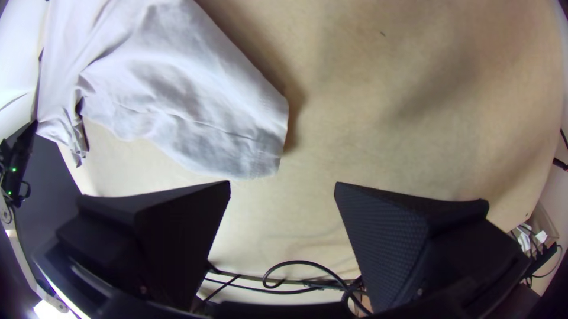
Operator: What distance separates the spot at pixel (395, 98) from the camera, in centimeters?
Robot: Depth: 11.9 centimeters.
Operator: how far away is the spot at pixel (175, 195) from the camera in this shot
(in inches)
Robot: About 2.6 inches from the camera.
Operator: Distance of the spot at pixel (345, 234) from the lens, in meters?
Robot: 0.183 meters, roughly.
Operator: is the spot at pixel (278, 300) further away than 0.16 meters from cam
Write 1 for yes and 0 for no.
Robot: 1
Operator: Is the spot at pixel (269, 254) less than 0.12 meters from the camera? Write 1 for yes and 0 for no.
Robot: 0
